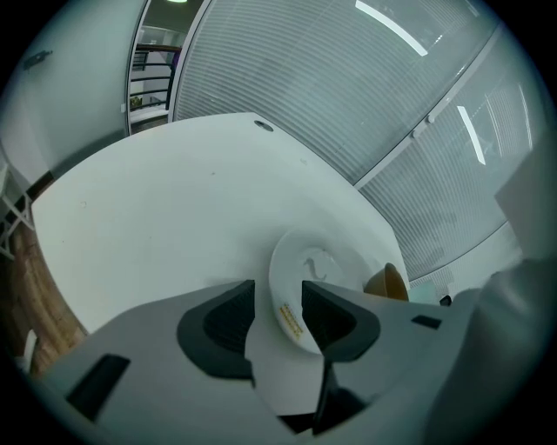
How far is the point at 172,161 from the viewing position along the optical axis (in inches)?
5.63

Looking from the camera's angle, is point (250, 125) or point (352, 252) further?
point (250, 125)

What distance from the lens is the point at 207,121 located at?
23.9cm

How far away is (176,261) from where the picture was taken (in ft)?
0.31

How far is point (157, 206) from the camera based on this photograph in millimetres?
107

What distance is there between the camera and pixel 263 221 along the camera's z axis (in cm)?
16.7

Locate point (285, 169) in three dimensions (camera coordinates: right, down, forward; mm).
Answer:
(15, -112, 271)

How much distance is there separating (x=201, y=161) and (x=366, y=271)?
341 millimetres

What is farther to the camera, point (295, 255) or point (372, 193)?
point (372, 193)

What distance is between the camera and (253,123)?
0.35m

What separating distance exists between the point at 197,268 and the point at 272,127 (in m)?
0.50

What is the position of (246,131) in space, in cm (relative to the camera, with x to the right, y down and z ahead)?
(-8.0, -22.8, 29.2)

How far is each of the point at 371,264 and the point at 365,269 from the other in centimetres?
4.3

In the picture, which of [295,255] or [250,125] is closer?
[295,255]

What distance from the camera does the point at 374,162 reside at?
0.47 metres

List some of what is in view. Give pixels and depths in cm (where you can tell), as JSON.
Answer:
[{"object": "brown bowl", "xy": [389, 282]}, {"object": "plate", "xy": [305, 275], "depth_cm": 15.3}]

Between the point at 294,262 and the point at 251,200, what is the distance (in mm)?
99

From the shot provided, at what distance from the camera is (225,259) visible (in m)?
0.12
